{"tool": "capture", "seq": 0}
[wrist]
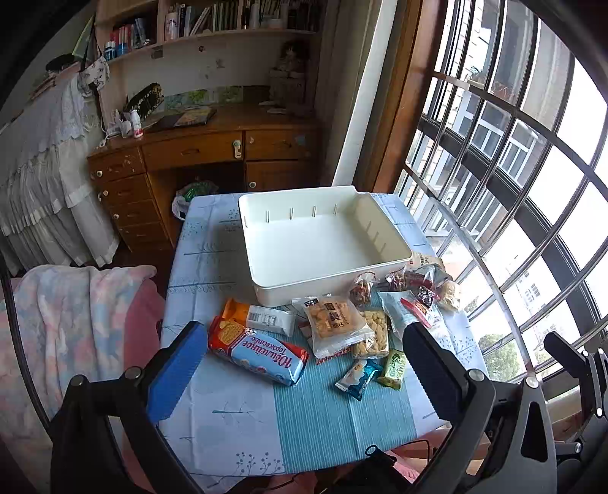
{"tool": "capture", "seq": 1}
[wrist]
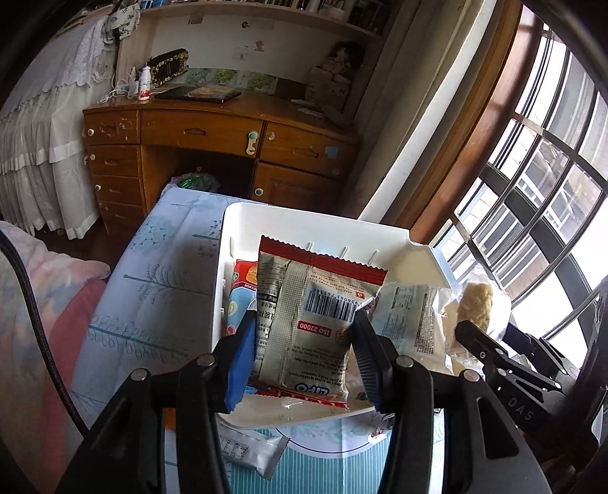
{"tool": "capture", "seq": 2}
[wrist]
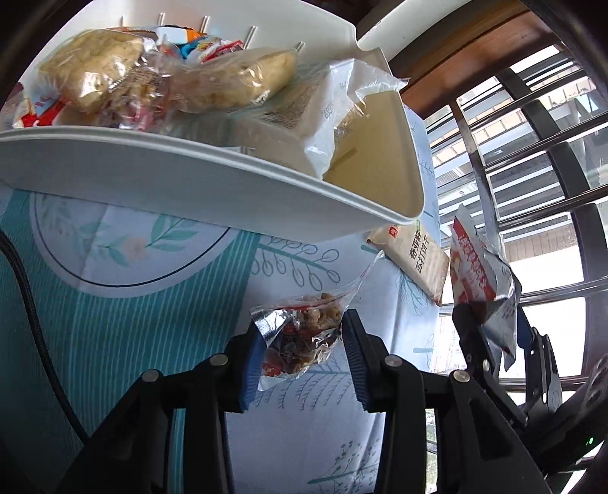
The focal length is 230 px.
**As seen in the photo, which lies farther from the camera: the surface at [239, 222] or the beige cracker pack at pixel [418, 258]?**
beige cracker pack at pixel [418, 258]

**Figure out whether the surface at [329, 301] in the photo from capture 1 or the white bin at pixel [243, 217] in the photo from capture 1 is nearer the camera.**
surface at [329, 301] in the photo from capture 1

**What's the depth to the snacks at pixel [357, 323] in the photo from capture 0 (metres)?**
0.368

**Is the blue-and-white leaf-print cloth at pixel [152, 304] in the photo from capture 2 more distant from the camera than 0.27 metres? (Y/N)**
N.

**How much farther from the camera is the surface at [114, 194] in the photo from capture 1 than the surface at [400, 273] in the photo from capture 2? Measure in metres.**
0.607

